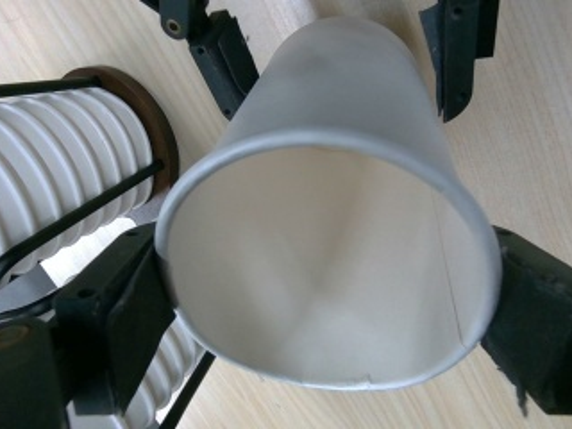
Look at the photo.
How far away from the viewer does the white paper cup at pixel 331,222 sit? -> ~11.0 cm.
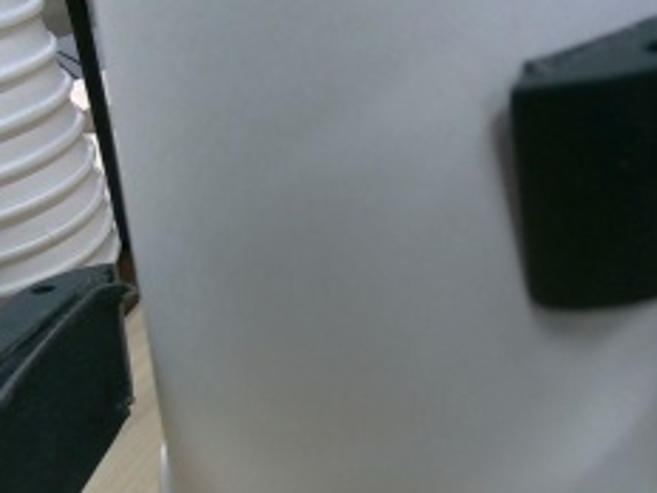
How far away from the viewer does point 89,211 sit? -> ~23.6 cm.
